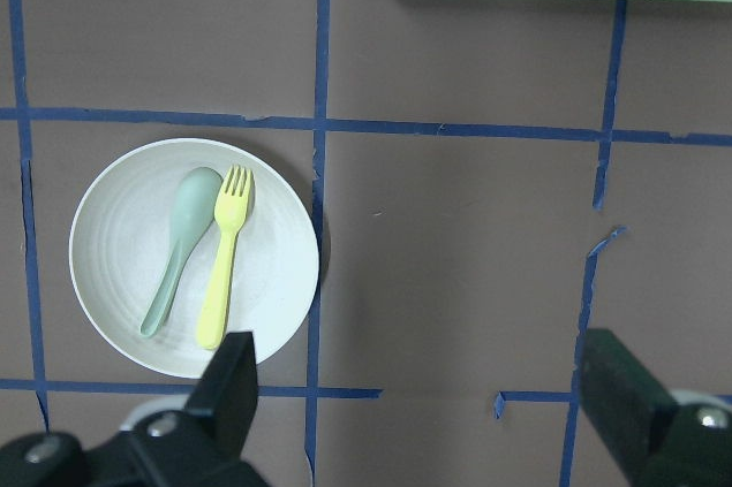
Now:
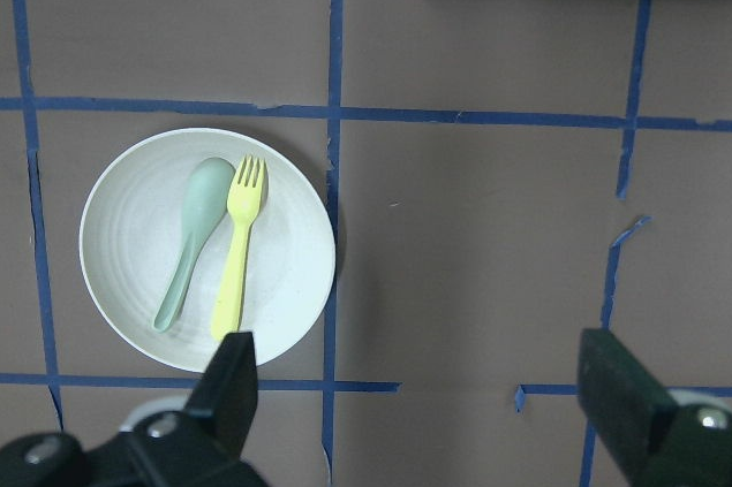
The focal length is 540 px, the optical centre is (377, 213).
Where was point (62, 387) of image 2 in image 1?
[50, 392]
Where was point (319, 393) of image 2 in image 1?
[303, 399]
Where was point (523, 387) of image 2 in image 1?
[503, 394]
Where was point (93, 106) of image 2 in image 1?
[85, 116]
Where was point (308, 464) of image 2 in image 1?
[292, 470]
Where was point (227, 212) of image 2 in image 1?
[214, 220]
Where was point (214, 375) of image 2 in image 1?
on the gripper
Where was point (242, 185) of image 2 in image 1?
[229, 195]
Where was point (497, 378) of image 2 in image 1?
[478, 385]
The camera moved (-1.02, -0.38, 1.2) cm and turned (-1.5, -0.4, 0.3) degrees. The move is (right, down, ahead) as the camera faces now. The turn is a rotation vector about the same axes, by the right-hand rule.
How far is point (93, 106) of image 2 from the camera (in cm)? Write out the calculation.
In image 1: (85, 116)
Lens distortion: small
With the camera's turn undone = (85, 116) rotated by (1.5, 0.4, -0.3) degrees = (88, 103)
Parallax in x = 88 − 93 = -5 px, too small to triangulate
Depth by eye ≈ 42.3 cm
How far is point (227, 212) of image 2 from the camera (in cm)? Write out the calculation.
In image 1: (214, 220)
Lens distortion: small
With the camera's turn undone = (214, 220) rotated by (1.5, 0.4, -0.3) degrees = (218, 207)
Parallax in x = 218 − 227 = -9 px, too small to triangulate
Depth by eye ≈ 44.6 cm
